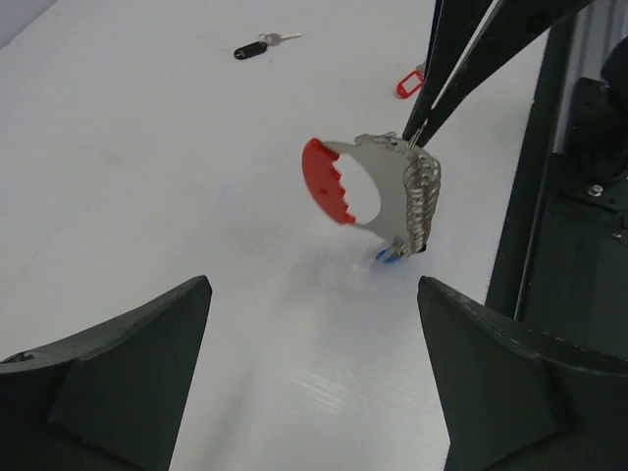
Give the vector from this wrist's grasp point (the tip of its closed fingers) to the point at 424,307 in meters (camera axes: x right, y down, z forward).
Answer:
(0.042, 0.008, -0.005)

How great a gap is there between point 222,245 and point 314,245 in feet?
0.318

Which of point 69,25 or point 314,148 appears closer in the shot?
point 314,148

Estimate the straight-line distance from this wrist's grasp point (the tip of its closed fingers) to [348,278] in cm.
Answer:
24.5

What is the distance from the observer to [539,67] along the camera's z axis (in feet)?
1.729

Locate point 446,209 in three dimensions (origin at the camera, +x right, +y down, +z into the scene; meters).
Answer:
(0.145, -0.036, 0.427)

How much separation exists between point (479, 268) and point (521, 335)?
330mm

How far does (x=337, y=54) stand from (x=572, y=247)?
382mm

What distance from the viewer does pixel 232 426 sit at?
0.331m

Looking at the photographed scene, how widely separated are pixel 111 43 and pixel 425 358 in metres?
0.579

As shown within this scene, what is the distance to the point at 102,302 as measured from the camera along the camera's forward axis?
14.82 inches

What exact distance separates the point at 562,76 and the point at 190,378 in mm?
614

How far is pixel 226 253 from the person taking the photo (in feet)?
1.315

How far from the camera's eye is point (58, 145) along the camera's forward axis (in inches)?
18.06

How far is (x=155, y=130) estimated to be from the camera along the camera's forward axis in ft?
1.546

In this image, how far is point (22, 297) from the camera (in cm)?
37.7

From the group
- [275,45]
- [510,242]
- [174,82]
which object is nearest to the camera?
[510,242]

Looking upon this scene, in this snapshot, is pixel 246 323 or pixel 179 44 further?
pixel 179 44

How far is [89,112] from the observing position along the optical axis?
0.482 metres

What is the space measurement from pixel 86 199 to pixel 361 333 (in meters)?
0.334

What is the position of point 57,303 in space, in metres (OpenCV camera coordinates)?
(-0.255, 0.061, 0.375)

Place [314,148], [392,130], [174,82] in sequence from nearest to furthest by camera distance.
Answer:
[314,148] < [392,130] < [174,82]

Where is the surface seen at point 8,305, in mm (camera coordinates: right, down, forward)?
(-302, 63, 374)

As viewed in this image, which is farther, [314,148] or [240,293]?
[240,293]

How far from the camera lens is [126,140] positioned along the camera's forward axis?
0.463 metres

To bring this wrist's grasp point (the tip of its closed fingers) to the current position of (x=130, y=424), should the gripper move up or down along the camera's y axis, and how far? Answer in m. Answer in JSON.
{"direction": "down", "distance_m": 0.026}

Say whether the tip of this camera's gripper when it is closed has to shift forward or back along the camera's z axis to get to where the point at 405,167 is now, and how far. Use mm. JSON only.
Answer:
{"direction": "forward", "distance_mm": 64}
